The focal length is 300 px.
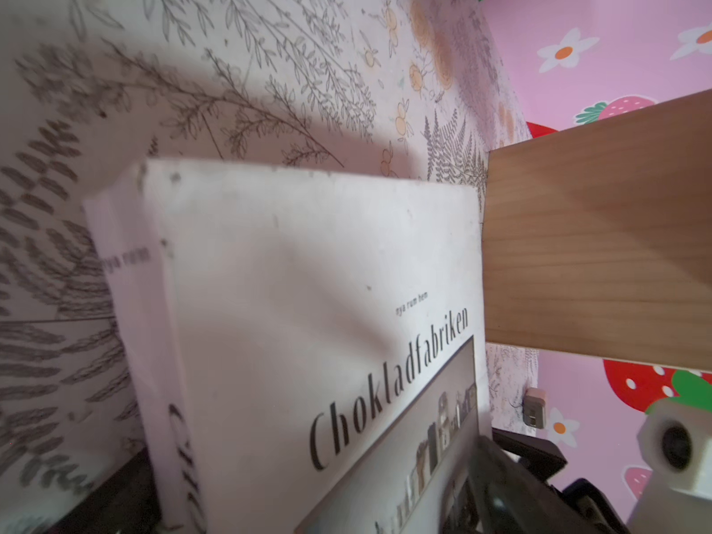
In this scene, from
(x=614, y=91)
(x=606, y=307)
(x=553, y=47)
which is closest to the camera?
(x=606, y=307)

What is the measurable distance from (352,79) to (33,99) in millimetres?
140

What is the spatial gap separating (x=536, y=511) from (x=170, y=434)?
81mm

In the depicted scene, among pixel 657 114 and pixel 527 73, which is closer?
pixel 657 114

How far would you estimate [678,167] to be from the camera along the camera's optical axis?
0.848ft

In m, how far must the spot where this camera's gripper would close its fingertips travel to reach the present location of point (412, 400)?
0.044

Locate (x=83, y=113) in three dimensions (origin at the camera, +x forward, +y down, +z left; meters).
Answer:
(0.076, -0.040, 0.075)

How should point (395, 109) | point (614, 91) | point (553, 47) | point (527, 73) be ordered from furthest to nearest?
point (614, 91) → point (527, 73) → point (553, 47) → point (395, 109)

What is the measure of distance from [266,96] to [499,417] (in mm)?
424

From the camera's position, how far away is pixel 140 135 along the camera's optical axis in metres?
0.087

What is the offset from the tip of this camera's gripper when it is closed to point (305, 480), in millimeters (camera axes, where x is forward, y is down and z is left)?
(-17, -4, 2)

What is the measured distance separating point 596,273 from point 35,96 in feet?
1.141

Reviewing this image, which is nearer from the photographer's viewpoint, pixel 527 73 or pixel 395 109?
pixel 395 109

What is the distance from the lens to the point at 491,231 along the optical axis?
33.7cm

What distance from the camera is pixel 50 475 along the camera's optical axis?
0.068 metres

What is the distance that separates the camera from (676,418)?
0.160 meters

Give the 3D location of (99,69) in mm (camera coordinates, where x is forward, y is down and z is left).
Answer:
(79, -52, 73)

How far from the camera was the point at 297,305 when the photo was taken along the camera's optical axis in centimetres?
7.5

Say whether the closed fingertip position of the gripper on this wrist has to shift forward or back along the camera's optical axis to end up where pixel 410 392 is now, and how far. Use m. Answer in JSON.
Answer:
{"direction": "forward", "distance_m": 0.028}

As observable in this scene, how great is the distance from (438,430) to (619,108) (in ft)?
2.079

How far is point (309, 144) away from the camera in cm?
14.3

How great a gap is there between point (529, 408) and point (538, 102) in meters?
0.452

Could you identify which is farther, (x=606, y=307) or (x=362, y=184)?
(x=606, y=307)

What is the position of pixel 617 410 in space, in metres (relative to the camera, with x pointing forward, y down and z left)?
(0.556, 0.231, -0.444)

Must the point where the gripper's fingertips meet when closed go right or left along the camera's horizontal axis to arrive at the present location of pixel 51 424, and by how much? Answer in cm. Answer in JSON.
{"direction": "left", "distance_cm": 6.9}

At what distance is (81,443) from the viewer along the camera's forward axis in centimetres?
7.3

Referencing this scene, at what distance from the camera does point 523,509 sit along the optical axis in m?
0.071
